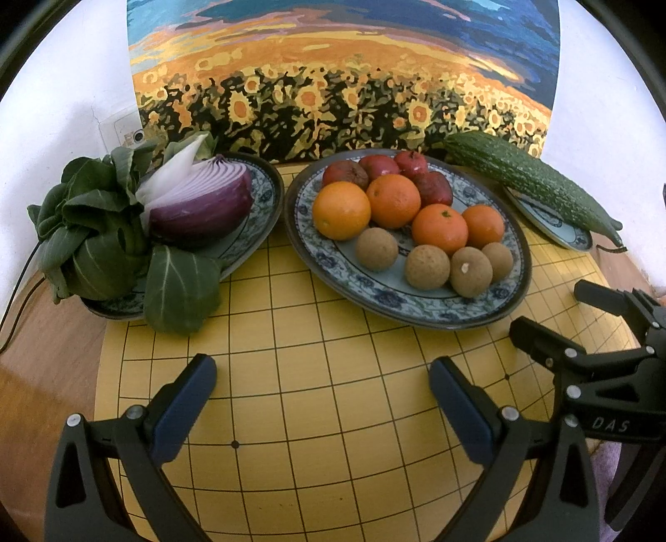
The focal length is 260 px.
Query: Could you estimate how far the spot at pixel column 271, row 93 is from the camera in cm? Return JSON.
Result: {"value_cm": 17.5}
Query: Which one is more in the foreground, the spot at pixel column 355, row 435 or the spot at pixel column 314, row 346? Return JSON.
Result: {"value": "spot at pixel column 355, row 435"}
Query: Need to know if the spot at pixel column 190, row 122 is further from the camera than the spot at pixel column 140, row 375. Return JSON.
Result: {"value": true}
